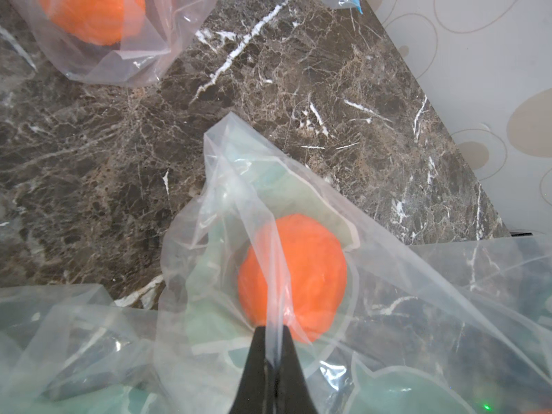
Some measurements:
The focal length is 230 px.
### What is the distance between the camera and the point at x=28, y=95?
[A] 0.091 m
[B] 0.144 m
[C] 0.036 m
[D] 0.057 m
[B] 0.144 m

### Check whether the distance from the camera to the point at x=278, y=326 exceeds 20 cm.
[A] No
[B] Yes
[A] No

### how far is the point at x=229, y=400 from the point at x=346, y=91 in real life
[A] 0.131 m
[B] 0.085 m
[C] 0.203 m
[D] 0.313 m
[D] 0.313 m

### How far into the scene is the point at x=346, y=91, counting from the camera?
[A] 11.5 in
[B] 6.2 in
[A] 11.5 in

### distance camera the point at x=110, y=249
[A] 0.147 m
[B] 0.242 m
[A] 0.147 m

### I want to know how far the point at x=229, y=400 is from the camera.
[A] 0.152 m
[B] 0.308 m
[A] 0.152 m

